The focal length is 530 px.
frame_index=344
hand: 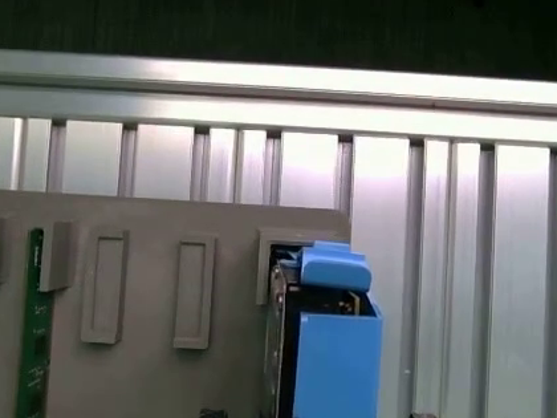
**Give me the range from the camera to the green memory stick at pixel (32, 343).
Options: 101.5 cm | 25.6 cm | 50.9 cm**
25.6 cm

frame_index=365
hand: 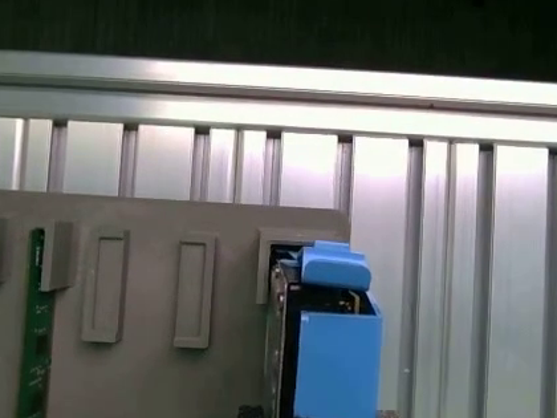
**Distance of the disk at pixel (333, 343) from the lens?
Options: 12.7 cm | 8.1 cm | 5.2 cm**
12.7 cm

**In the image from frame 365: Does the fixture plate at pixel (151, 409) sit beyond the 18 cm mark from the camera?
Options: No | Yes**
Yes

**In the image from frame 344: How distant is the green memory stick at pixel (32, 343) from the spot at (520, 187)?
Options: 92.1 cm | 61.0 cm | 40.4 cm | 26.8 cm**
26.8 cm

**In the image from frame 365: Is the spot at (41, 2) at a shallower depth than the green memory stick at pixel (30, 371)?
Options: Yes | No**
No

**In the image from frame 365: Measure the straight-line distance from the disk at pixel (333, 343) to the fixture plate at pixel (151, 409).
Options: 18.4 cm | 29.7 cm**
18.4 cm

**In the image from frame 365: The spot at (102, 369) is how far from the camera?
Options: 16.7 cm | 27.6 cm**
27.6 cm

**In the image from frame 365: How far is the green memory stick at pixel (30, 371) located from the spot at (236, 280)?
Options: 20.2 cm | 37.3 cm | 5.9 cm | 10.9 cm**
10.9 cm

